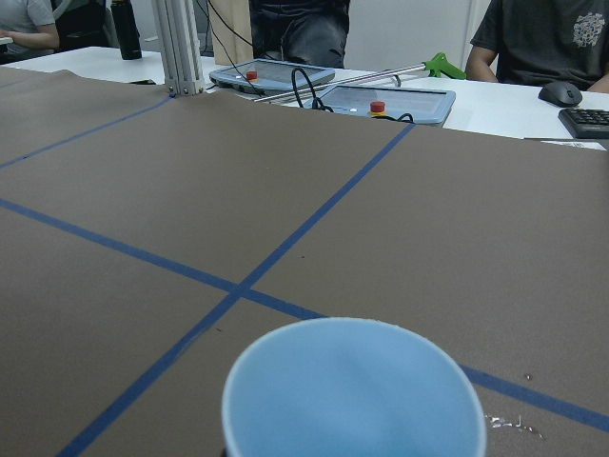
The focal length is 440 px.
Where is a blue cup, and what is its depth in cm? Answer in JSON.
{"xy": [352, 390], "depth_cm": 15.9}
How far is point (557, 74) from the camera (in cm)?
137.7
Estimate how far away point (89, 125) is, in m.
0.65
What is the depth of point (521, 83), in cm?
143.9
